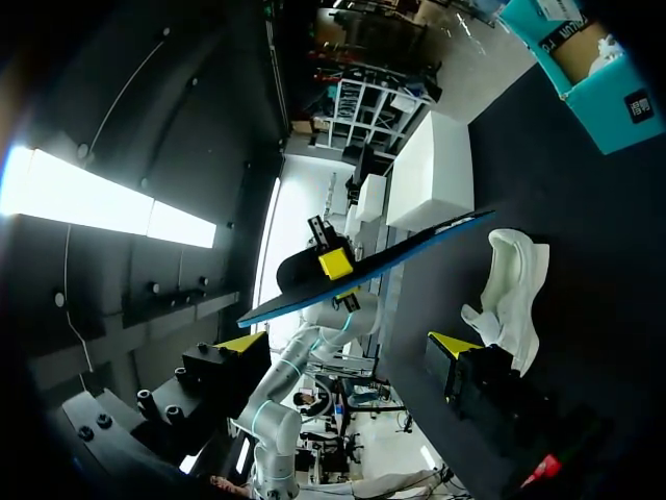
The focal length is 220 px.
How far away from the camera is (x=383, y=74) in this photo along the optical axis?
2388 mm

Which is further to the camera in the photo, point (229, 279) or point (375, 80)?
point (229, 279)

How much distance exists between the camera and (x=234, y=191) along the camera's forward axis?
422.3 centimetres

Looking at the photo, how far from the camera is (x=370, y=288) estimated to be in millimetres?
1507

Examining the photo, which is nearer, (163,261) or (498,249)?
(498,249)

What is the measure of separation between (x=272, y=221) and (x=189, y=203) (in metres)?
2.216

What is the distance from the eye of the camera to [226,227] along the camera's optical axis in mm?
4240

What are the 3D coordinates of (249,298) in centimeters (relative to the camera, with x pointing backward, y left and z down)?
(-467.2, 232.3, 98.1)

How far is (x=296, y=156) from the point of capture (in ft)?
15.800

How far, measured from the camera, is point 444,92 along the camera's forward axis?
6.957ft

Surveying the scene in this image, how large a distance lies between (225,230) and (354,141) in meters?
3.592

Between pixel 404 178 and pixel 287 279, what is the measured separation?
1.963 feet

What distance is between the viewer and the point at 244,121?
350.2cm

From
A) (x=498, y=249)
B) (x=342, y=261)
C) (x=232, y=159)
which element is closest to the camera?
(x=342, y=261)

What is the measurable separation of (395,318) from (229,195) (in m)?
4.431

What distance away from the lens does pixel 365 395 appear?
8.065ft

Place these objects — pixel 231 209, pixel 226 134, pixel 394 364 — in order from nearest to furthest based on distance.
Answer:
pixel 394 364, pixel 226 134, pixel 231 209

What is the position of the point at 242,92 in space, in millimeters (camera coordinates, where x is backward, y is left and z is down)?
(-2719, 1873, -2903)

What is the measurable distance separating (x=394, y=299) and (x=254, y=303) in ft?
14.272

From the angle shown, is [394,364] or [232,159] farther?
[232,159]

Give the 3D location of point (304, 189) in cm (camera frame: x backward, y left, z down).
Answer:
(-485.6, 103.4, -156.5)

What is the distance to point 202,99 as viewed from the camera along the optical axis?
2.016m

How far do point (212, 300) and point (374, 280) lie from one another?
10.528 ft
